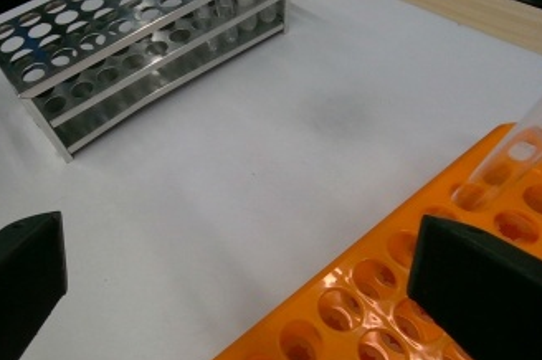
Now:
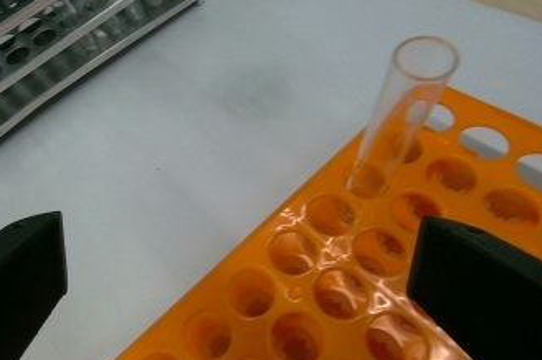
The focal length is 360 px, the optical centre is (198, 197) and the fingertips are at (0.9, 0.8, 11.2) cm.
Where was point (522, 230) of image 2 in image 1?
out of view
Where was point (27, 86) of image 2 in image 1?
[139, 87]
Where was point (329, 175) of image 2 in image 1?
[436, 188]
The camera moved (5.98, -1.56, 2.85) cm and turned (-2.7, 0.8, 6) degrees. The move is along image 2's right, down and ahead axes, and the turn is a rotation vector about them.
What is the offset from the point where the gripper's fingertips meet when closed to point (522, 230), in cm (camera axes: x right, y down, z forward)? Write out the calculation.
Match in image 1: out of view, so can't triangulate
Estimated depth ≈ 12.7 cm
Right of the camera ≈ 11.6 cm
Down from the camera ≈ 1.2 cm
From the fingertips = (right, down, depth) - fingertips = (11.6, 1.2, 12.7) - (0.9, 0.8, 11.2) = (10.7, 0.4, 1.5) cm
Is that point where the fingertips would close? no
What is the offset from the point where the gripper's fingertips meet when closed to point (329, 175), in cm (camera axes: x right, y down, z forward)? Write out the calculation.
Match in image 1: (436, 188)
Lens distortion: small
With the camera's turn undone = (436, 188) rotated by (2.7, -0.8, -6) degrees = (427, 147)
Shift in x = 427 - 329 = 98 px
Pixels from centre = 427 - 198 = 229 px
Depth = (focal length · move right - pixels from centre · move ahead) / shift = (360 · 5.98 - 229 · 2.85) / 98 = (2152.8 - 652.65) / 98 = 1500.15 / 98 = 15.3 cm
Right of the camera = (x - centre x) · depth / focal length = (329 - 198) · 15.3 / 360 = 5.6 cm
Down from the camera = (y - centre y) · depth / focal length = (175 - 197) · 15.3 / 360 = -0.9 cm
From the fingertips = (right, down, depth) - fingertips = (5.6, -0.9, 15.3) - (0.9, 0.8, 11.2) = (4.7, -1.7, 4.1) cm
Is that point where the fingertips would close? no
